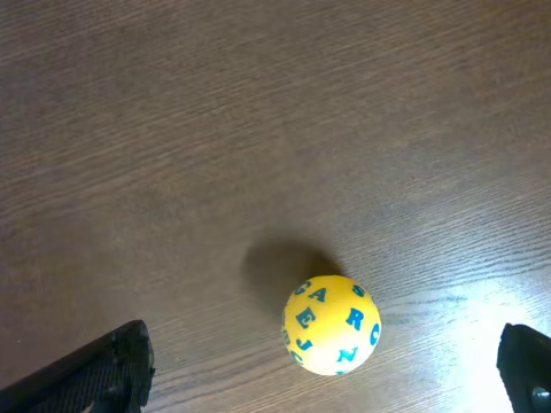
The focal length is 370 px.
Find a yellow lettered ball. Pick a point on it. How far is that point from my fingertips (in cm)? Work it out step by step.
Where the fingertips would meet: at (328, 341), depth: about 9.5 cm
Yellow lettered ball: at (331, 320), depth: about 22.8 cm
Ahead = object depth - fingertip depth = 22.8 - 9.5 = 13.3 cm
Right of the fingertips: about 0.1 cm
Down from the fingertips: about 3.6 cm
Straight-line distance = sqrt(ahead^2 + right^2 + down^2) = sqrt(13.3^2 + 0.1^2 + 3.6^2) = 13.8 cm
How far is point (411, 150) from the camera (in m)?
0.28
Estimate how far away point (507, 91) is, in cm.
27.7
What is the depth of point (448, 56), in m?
0.27
